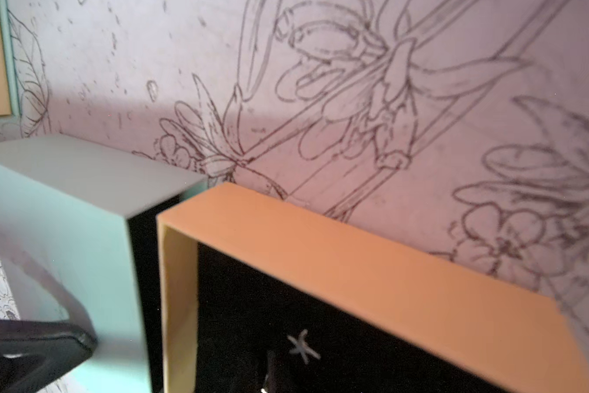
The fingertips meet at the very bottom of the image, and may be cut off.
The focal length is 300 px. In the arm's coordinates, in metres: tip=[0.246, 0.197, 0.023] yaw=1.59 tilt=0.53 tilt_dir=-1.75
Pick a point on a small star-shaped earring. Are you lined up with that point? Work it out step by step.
Small star-shaped earring: at (302, 349)
Going straight down, the gripper lands at: (287, 332)
Offset right in the image ≈ 0.013 m
Offset up in the image ≈ 0.017 m (as if seen from straight overhead; perspective puts the point's pixel below the landing spot)
Image right, in the arm's axes = (cos(yaw), sin(yaw)) = (cos(1.59), sin(1.59)) = (-0.019, 1.000)
Image up, in the arm's axes = (-sin(yaw), cos(yaw)) = (-1.000, -0.019)
Move = offset right × image right + offset up × image up = 0.013 × (-0.019, 1.000) + 0.017 × (-1.000, -0.019) = (-0.017, 0.013) m
Target = tip + move = (0.246, 0.197) + (-0.017, 0.013) = (0.229, 0.210) m
Distance to move = √((-0.017)² + 0.013²) = 0.021 m
Lined up (within 0.02 m)? 0.021 ≥ 0.02, so no
